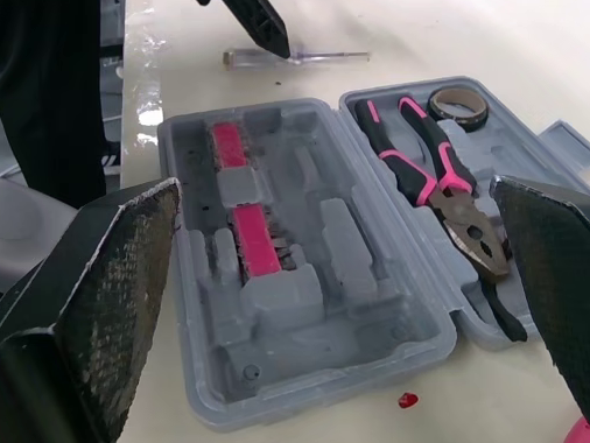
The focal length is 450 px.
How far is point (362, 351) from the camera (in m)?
0.204
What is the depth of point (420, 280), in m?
0.220
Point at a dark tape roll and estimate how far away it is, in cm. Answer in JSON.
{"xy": [449, 97], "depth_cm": 34.4}
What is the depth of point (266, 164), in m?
0.286
